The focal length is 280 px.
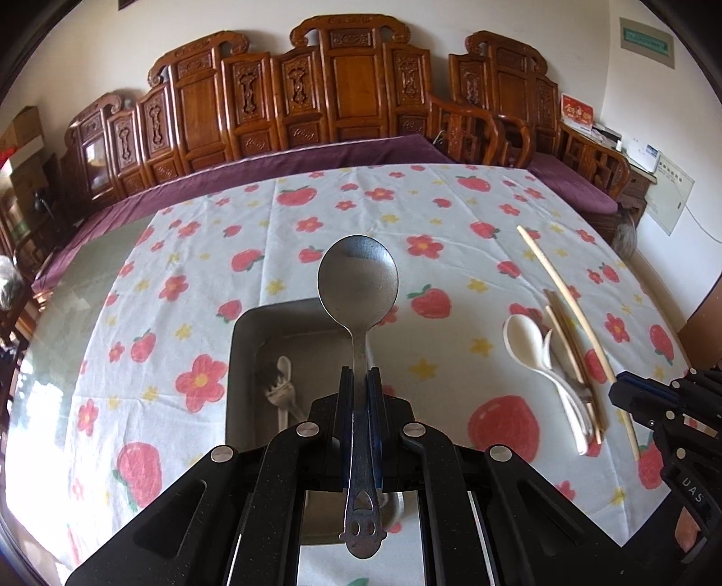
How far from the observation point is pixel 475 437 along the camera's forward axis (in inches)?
8.70

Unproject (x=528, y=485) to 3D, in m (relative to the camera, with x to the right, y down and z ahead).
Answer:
(0.043, 0.046, 0.051)

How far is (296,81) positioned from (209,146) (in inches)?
19.12

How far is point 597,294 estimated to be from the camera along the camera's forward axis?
0.326m

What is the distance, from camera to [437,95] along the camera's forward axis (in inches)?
38.77

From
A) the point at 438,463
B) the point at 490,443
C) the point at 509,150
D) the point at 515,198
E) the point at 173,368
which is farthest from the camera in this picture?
the point at 509,150

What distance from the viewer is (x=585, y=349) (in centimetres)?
26.9

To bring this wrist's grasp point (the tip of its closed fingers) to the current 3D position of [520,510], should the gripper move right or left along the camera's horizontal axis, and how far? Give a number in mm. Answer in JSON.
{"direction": "right", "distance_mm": 36}

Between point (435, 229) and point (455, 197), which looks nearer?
point (435, 229)

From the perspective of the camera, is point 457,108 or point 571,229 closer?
point 571,229

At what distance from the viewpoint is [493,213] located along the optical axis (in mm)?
458

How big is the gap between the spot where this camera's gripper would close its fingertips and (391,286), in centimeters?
5.1

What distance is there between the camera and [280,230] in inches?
17.00

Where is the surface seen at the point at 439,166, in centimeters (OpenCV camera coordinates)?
(19.2, -34.3, 59.7)

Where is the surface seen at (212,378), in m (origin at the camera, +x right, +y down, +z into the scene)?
(-0.161, 0.078, 0.266)

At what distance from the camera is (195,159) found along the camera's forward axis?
98.9 cm

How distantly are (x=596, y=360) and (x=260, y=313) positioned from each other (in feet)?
1.335

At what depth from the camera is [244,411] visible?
22.1cm

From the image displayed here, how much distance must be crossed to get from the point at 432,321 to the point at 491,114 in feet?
2.361

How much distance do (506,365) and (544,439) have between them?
9.3 centimetres

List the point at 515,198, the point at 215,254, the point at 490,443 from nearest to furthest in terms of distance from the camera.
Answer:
the point at 490,443 < the point at 215,254 < the point at 515,198

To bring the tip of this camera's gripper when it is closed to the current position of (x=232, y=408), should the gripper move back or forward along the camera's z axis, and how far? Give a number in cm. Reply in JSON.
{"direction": "forward", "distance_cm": 6.8}

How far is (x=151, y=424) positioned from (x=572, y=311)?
1.818 feet

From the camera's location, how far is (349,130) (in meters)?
1.044

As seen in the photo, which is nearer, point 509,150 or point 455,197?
point 455,197

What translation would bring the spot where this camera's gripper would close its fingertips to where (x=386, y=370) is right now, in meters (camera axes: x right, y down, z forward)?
(0.026, 0.028, 0.140)

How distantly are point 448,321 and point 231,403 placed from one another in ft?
0.790
